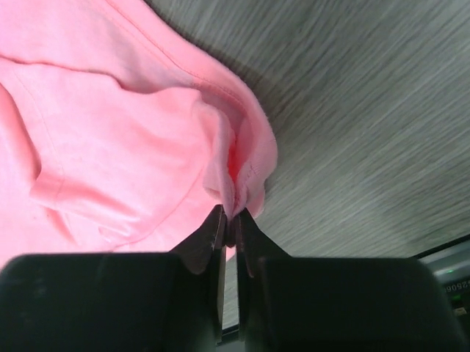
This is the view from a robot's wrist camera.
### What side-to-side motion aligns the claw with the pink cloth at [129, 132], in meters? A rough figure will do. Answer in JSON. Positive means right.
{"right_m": -0.07}

